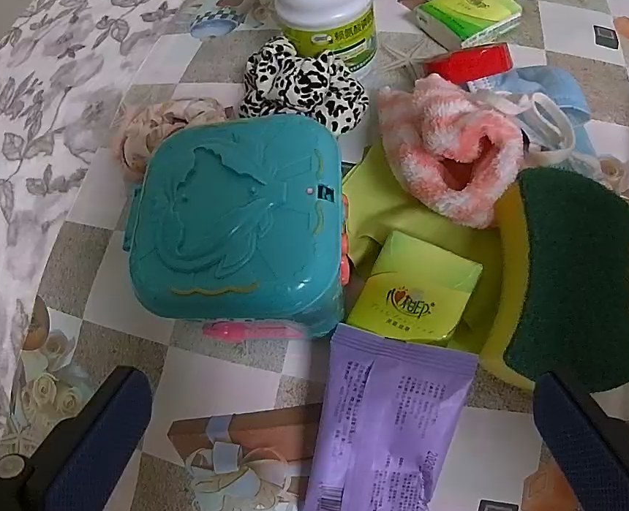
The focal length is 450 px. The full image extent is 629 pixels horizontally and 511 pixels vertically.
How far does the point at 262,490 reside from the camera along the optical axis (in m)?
0.196

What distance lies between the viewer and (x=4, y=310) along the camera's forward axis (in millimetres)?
267

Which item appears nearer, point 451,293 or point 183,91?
point 451,293

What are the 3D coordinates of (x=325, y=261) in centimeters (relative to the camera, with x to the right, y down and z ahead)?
(0.4, 0.2, 15.0)

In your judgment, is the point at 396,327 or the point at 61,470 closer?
the point at 61,470

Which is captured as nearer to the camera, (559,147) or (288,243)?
(288,243)

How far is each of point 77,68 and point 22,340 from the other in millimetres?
254

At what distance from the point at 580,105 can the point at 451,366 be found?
0.484ft

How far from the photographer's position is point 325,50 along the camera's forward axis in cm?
24.1

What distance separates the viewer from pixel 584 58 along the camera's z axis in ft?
0.842

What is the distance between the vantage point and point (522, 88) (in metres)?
0.217

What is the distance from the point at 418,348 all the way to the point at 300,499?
9.4cm

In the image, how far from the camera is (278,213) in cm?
15.3

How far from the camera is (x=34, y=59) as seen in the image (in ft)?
1.266

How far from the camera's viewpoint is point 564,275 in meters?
0.163

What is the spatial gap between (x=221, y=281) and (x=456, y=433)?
5.09 inches

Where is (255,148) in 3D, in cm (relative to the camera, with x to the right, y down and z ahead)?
(-2.2, -4.0, 16.4)

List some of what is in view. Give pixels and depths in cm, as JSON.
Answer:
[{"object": "small yellow-green sachet", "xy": [416, 292], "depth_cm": 19.1}, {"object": "pink fluffy sock", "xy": [453, 156], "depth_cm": 17.6}, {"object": "beige scrunchie", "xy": [156, 123], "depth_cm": 26.9}, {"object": "yellow cloth", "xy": [379, 200], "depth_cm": 23.9}, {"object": "green packet", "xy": [467, 14], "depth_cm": 25.9}, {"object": "purple packet", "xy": [383, 441], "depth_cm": 17.5}]
